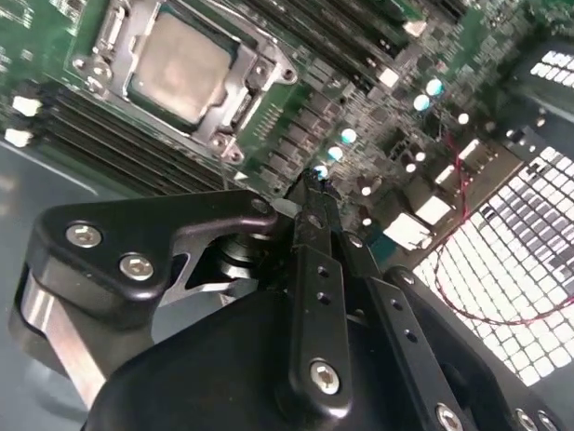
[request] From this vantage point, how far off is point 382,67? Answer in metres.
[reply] Its depth is about 0.176 m.
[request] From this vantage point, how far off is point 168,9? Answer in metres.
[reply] Its depth is about 0.174 m.
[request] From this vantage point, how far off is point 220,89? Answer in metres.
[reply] Its depth is about 0.191 m.
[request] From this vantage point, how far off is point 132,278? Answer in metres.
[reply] Its depth is about 0.067 m.
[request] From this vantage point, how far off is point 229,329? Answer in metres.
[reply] Its depth is about 0.072 m.
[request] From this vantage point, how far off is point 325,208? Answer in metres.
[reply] Its depth is about 0.136 m.
